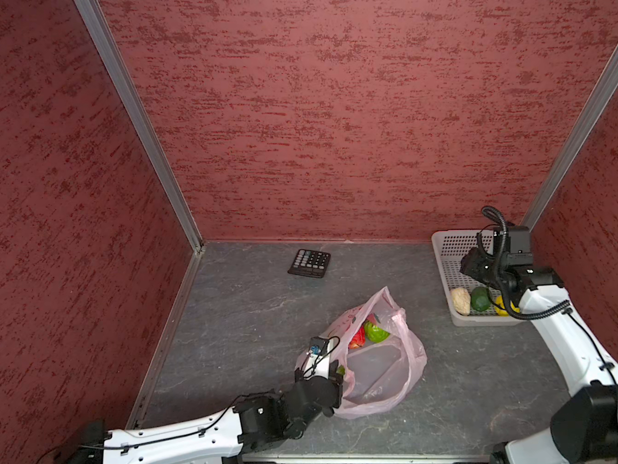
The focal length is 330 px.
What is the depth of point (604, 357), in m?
0.463
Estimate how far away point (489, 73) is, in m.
0.824
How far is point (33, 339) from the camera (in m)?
0.606
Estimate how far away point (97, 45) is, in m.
0.761
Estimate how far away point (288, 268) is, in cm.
112.9
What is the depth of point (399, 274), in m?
1.160
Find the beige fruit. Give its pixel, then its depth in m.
(461, 298), 1.009 m
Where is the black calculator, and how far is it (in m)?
(308, 262), 1.153 m
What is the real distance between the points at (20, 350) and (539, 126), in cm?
129.2
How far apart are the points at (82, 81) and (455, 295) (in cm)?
106.0
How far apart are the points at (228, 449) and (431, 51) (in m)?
0.926
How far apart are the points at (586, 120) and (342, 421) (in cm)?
102.5
